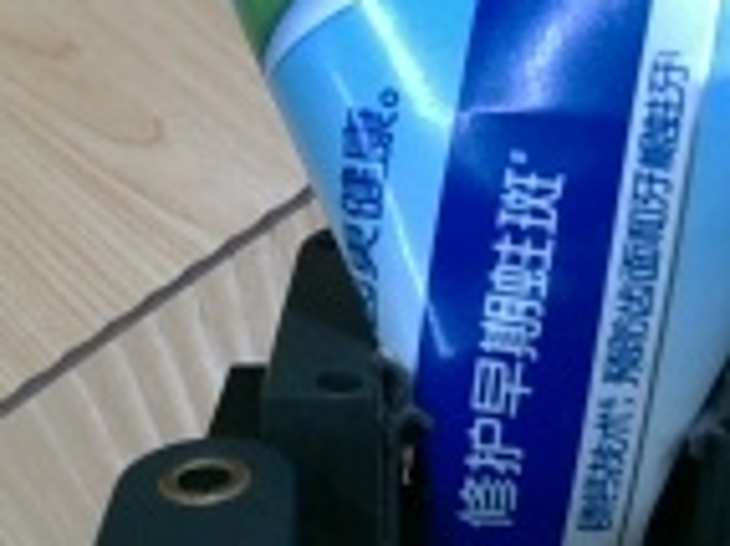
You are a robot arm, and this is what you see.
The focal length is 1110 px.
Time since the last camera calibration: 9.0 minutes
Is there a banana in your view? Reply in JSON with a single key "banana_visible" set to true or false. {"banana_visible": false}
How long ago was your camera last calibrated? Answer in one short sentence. My camera was last calibrated 9.0 minutes ago.
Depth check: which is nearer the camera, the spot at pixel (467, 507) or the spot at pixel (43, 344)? the spot at pixel (467, 507)
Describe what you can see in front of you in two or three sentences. A blue and light-blue package printed with Chinese characters fills much of the right side of the view, close to the camera. Black gripper parts, one with a metal-ringed hole, show along the bottom. Behind them is a pale wood-grain surface with a dark line running across it.
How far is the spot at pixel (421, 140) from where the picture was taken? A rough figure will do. 8 centimeters
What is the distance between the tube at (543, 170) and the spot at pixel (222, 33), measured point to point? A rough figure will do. 25 centimeters
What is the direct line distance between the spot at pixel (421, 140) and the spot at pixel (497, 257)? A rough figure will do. 1 centimeter
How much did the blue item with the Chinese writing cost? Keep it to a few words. Can't tell from the photo.
